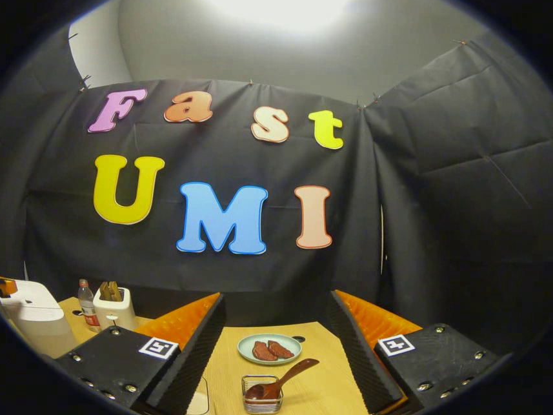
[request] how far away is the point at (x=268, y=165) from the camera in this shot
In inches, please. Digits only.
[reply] 37.2
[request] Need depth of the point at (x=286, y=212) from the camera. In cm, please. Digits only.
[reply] 90.6
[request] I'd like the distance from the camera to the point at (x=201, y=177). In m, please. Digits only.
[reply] 0.835
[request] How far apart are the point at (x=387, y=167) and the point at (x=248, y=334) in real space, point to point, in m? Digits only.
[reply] 1.128
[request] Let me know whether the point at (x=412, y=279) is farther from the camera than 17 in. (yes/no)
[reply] Yes
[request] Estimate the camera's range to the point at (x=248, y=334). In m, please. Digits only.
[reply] 0.639
